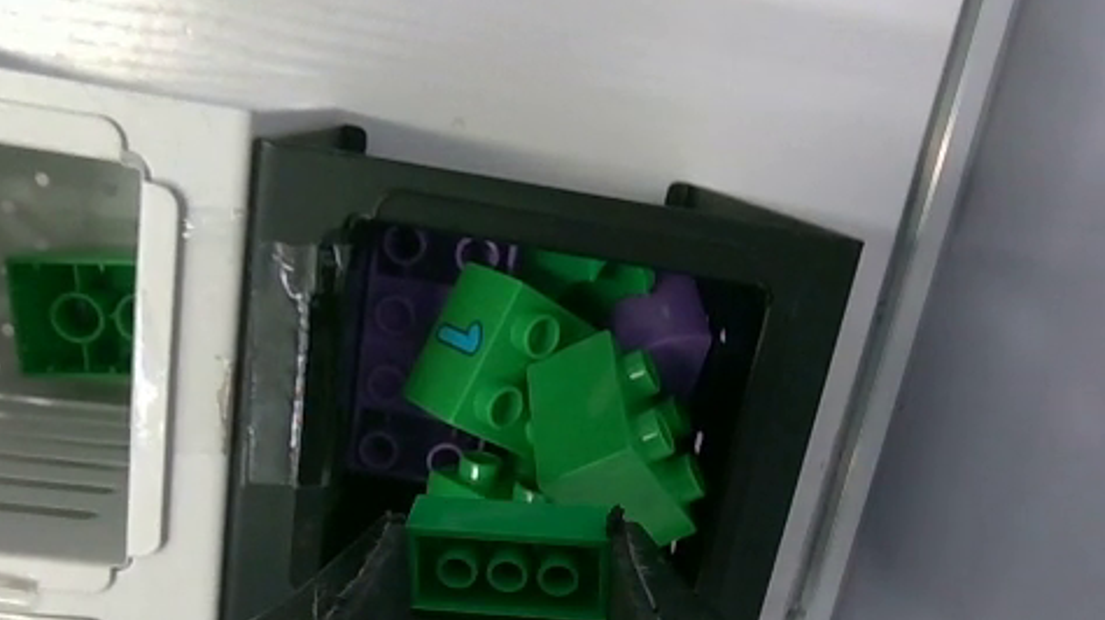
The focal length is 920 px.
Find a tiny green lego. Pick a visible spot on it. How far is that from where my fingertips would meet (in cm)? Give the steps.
Where the fingertips would meet: at (507, 538), depth ≈ 14.9 cm
Tiny green lego: at (483, 555), depth ≈ 14.6 cm
Ahead = object depth - fingertip depth = 14.6 - 14.9 = -0.3 cm
Right of the fingertips ≈ -0.4 cm
Down from the fingertips ≈ 0.2 cm
Straight-line distance = sqrt(ahead^2 + right^2 + down^2) = sqrt((-0.3)^2 + (-0.4)^2 + 0.2^2) = 0.5 cm
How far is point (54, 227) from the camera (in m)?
0.25
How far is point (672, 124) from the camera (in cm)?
27.9
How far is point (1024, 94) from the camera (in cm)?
29.5
